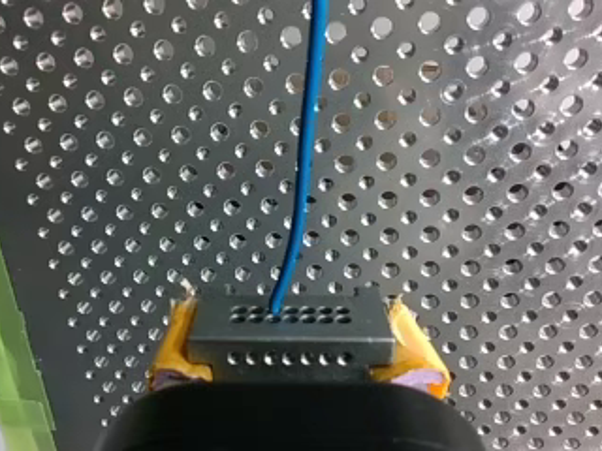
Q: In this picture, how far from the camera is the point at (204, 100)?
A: 0.273 m
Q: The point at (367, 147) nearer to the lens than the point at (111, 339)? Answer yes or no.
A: yes
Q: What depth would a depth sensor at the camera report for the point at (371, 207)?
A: 0.286 m
